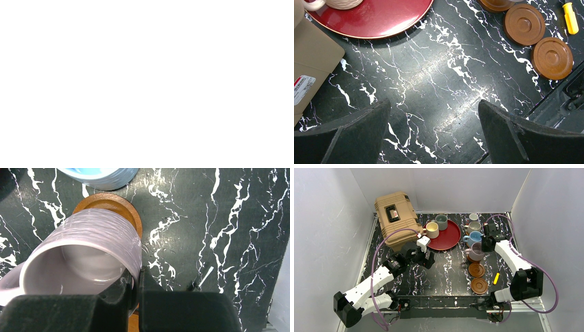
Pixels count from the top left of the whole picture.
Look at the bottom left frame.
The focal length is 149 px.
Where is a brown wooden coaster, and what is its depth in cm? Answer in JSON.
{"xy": [131, 212], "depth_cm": 22.3}
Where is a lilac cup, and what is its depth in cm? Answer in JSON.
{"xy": [85, 243], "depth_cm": 9.6}
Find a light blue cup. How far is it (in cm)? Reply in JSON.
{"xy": [102, 176], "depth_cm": 13.1}
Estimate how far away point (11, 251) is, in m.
0.24
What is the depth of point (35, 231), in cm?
23.3
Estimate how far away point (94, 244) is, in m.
0.10
